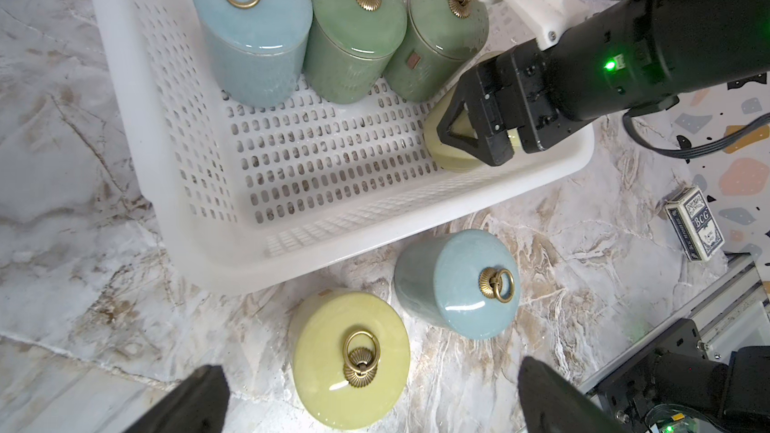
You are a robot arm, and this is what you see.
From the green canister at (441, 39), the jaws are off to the left as seen in the photo.
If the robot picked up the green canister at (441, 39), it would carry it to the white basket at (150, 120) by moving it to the left in the frame.
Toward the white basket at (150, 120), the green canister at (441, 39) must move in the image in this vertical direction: down.
